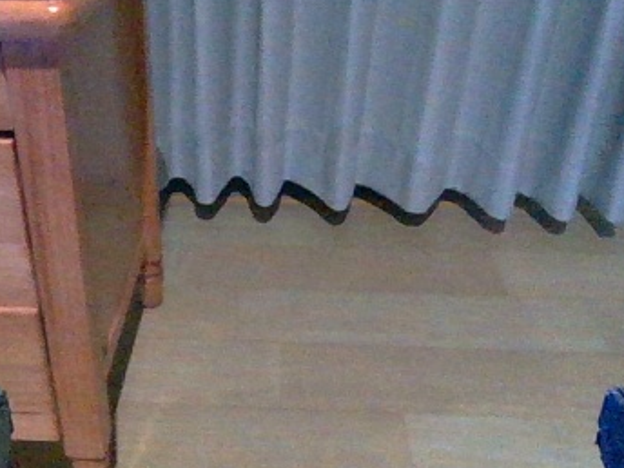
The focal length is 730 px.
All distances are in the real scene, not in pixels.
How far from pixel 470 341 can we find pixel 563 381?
0.124 meters

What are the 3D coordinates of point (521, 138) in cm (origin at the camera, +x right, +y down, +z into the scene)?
(32.6, -14.9, 117.4)

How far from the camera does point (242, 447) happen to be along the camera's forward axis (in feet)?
2.606

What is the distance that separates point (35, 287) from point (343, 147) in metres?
0.693

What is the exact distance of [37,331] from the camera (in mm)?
574

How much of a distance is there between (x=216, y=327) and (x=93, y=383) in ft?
1.240

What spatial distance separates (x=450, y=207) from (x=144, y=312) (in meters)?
0.593

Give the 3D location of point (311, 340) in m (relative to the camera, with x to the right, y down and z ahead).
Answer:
(-0.002, 0.142, 0.970)

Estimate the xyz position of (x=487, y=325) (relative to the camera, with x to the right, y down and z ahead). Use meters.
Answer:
(0.239, 0.127, 1.018)

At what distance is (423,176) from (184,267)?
0.422 metres

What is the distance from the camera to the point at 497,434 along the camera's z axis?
0.839 meters

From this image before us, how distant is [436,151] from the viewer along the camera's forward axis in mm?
1204

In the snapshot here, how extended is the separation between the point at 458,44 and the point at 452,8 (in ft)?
0.200

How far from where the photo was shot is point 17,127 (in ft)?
1.591

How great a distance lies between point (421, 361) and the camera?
0.944m

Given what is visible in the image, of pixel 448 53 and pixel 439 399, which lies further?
pixel 448 53

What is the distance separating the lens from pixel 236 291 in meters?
1.063

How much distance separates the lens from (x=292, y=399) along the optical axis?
0.868 meters

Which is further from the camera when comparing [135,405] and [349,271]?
[349,271]

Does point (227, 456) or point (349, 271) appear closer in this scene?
point (227, 456)

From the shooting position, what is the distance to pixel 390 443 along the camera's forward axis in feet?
2.679
